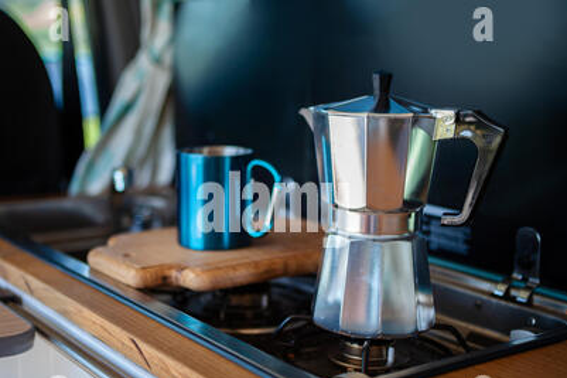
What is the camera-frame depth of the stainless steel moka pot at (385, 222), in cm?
75.1
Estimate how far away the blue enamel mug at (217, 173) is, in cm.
99.2
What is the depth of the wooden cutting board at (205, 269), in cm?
97.9
